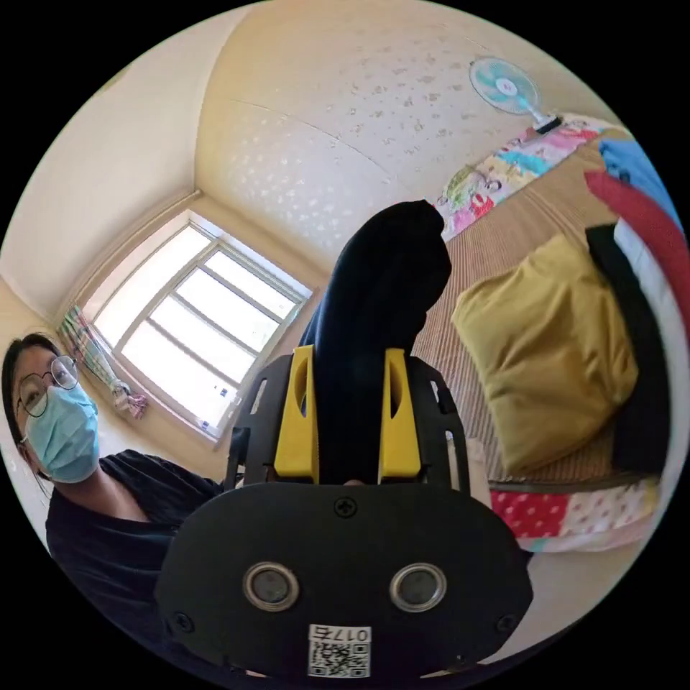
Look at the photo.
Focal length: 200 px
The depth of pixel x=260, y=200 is 1.75 m.
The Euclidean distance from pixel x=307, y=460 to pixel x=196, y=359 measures 2.23 m.
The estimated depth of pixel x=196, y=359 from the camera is 1.71 m.
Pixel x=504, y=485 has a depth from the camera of 0.16 m.
